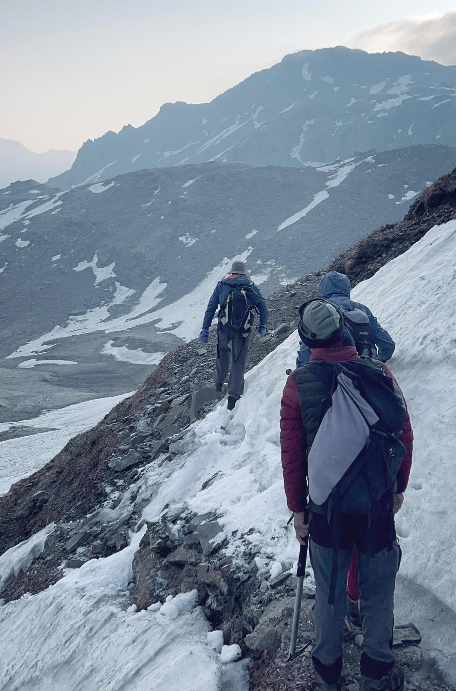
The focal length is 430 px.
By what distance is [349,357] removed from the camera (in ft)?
9.42

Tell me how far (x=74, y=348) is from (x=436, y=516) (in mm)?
56470

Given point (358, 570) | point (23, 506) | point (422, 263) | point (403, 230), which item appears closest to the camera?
point (358, 570)

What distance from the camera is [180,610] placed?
4398 mm

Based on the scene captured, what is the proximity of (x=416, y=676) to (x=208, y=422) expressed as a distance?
5.29 metres

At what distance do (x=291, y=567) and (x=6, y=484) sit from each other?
1339 centimetres

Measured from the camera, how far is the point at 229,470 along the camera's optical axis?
6.28 m

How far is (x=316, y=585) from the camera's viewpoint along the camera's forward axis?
2.78m

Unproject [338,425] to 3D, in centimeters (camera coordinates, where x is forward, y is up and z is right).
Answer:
(254, -48, 66)

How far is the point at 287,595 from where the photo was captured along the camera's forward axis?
3.77 metres

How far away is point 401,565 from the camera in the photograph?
358cm

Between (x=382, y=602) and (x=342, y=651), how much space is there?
0.69m

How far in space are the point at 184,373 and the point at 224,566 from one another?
7615mm

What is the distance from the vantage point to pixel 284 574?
3.97 meters

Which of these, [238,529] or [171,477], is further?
[171,477]

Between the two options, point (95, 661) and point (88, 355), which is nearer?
point (95, 661)

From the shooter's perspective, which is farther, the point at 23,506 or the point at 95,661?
the point at 23,506

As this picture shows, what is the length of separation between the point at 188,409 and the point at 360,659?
6.37 m

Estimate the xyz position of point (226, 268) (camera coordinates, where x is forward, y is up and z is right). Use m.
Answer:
(75.84, 13.55, -0.28)

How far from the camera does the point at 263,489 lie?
534cm

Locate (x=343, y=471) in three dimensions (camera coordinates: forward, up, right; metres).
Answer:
(2.55, -0.75, 0.69)

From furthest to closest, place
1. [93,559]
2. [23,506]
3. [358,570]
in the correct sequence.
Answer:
[23,506], [93,559], [358,570]

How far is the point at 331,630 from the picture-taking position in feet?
8.98
